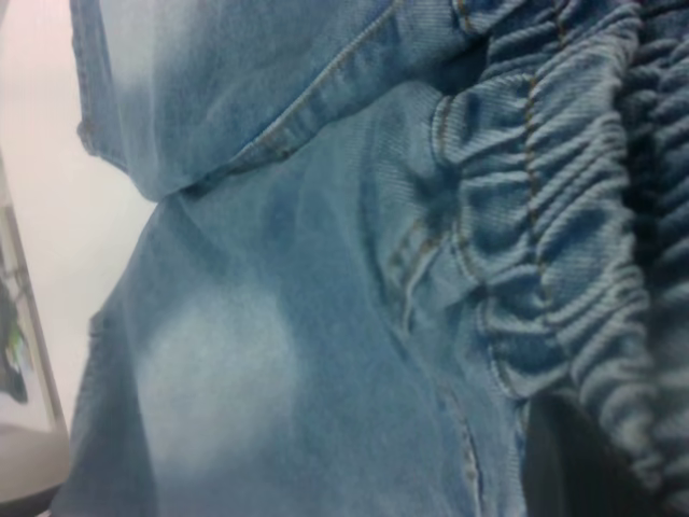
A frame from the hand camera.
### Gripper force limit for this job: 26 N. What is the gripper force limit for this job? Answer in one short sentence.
The gripper force limit is 26 N.

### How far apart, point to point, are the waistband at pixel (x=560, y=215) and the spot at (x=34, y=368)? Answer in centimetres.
183.1

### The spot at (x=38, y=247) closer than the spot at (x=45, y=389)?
yes

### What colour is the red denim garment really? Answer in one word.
Blue

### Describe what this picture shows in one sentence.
A close-up of a faded denim garment with an elasticated, gathered waistband, in front of a pale background.

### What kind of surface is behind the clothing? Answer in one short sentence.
The surface behind the clothing is plain and white.

